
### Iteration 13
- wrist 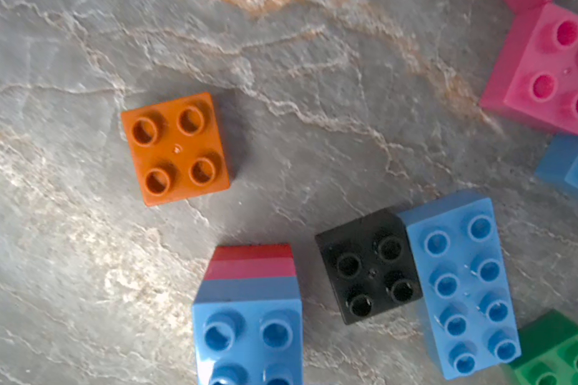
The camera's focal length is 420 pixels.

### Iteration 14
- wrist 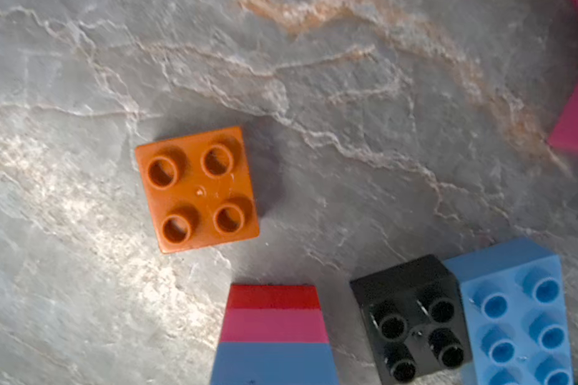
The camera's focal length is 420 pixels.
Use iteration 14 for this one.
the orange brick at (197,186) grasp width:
3.1 cm
